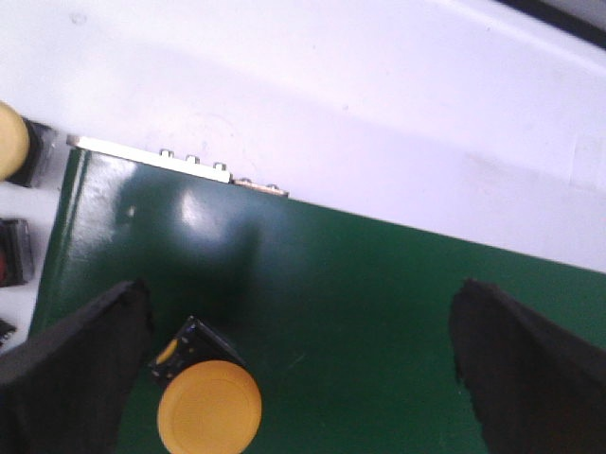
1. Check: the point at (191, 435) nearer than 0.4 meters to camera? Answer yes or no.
yes
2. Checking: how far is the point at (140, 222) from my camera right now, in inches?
around 9.1 inches
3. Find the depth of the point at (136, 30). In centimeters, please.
around 29.3 centimeters
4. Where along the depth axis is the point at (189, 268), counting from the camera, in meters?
around 0.239 meters
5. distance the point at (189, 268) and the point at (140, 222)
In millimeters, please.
around 34 millimeters
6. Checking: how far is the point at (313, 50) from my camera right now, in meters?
around 0.329 meters
